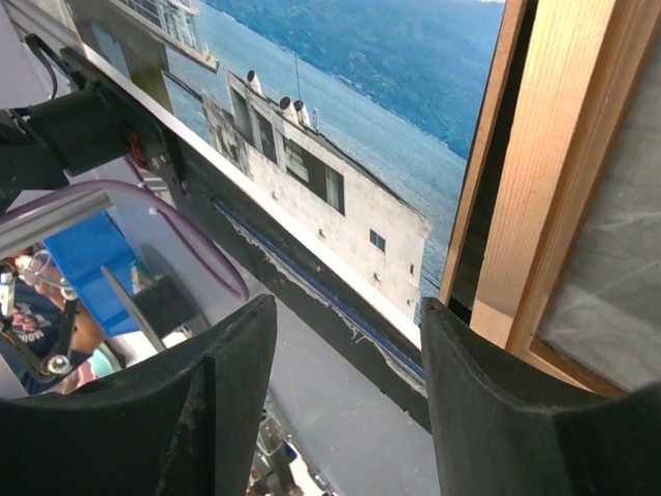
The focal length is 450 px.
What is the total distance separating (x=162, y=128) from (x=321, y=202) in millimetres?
185

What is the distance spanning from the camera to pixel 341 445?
0.463 m

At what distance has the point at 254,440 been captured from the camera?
0.120m

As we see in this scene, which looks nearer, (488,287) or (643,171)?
(643,171)

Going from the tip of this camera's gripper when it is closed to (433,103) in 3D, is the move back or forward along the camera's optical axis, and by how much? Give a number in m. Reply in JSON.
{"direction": "back", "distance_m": 0.019}

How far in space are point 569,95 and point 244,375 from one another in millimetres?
97

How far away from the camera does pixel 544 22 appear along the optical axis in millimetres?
88

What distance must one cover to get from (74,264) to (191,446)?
829mm

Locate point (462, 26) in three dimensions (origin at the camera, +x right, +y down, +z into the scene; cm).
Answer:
(3.4, -5.7, 11.2)

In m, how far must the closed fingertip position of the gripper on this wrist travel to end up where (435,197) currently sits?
0.047

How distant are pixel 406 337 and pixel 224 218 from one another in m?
0.187

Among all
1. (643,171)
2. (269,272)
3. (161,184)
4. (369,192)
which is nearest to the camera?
(643,171)

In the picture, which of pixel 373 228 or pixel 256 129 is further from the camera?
pixel 256 129

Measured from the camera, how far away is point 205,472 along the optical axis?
84 millimetres

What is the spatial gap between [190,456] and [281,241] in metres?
0.220

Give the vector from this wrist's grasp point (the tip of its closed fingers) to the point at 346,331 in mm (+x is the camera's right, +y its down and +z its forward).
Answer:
(5, 36, 143)

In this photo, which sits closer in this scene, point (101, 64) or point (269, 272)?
point (269, 272)

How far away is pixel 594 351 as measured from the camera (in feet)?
0.486

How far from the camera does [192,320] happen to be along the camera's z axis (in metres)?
0.713

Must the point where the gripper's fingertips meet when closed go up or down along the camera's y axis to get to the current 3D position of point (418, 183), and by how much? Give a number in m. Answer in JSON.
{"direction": "up", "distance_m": 0.041}

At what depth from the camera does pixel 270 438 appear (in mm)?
768

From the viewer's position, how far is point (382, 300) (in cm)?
22.8

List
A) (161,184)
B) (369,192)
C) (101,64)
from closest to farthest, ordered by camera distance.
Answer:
1. (369,192)
2. (101,64)
3. (161,184)

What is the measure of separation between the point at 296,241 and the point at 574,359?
6.50 inches

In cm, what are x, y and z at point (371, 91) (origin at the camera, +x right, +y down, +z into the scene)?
(1.4, -5.3, 15.0)

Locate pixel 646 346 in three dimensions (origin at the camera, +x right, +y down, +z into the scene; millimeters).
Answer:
(98, 31, 131)

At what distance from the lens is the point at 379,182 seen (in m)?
0.174
